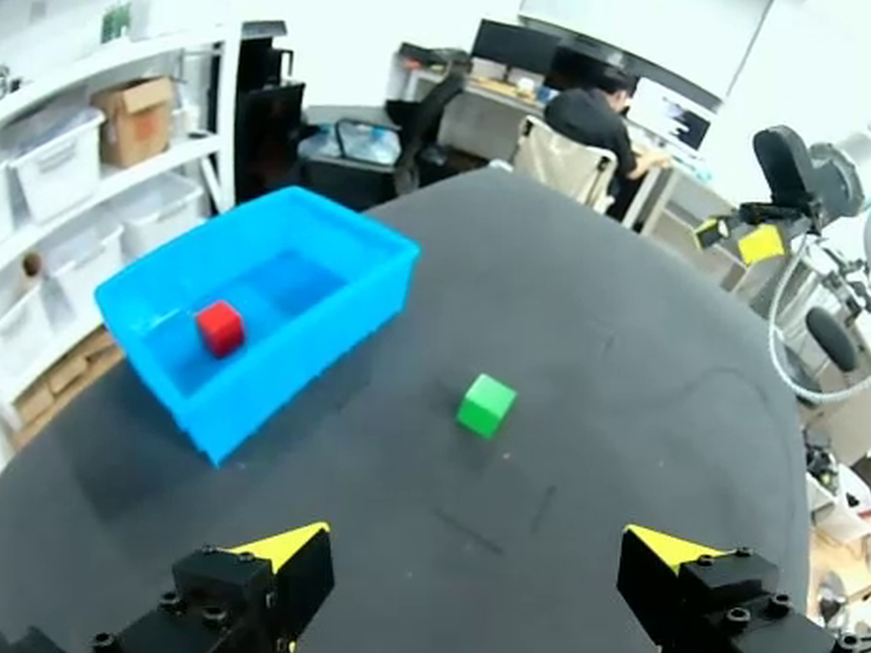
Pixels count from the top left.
The green cube at pixel (488,404) is approximately 3cm in width.
Straight-line distance, the red cube at pixel (218,327) to the blue plastic box at pixel (303,363): 8cm.
From the lens, the green cube at pixel (488,404) is about 28cm away.
Measured from the camera, the red cube at pixel (218,327) is 25cm away.
